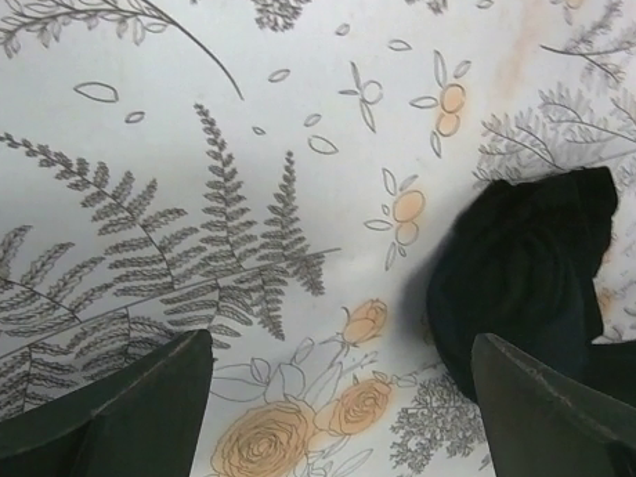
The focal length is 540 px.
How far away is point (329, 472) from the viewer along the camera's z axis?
21.5 centimetres

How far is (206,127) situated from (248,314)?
5.8 cm

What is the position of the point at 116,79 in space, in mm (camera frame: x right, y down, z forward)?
(-44, -35, 124)

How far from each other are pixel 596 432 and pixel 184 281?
108 millimetres

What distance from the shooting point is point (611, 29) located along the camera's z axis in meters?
0.20

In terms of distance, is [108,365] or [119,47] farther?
[108,365]

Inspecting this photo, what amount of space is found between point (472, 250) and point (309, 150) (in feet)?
0.25

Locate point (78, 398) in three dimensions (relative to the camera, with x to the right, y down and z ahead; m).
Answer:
(-0.043, 0.029, 0.097)

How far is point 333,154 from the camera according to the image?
159mm

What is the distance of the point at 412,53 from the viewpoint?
159 mm

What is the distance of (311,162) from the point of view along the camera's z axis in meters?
0.16

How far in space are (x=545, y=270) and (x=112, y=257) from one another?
149mm

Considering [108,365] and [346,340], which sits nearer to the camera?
[108,365]

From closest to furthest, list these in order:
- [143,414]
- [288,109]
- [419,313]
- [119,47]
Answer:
[143,414]
[119,47]
[288,109]
[419,313]

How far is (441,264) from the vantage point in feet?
0.64

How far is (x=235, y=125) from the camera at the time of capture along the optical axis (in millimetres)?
141

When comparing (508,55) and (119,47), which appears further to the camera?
(508,55)

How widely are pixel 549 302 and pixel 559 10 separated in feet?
0.33

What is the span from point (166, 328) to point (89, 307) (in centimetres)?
2.2

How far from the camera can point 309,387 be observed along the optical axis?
0.623ft

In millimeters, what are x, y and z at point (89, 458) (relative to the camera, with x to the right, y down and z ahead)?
(-34, 33, 80)

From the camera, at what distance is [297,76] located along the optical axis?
0.14 metres

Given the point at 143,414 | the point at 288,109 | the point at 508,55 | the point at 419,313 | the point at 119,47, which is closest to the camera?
the point at 143,414
